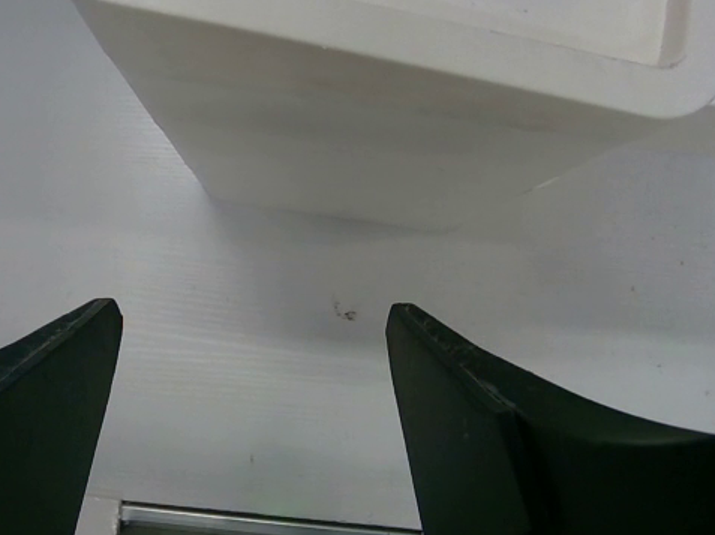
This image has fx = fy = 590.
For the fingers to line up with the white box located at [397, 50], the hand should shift 3.7cm right.
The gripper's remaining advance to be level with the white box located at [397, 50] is 5.3cm.
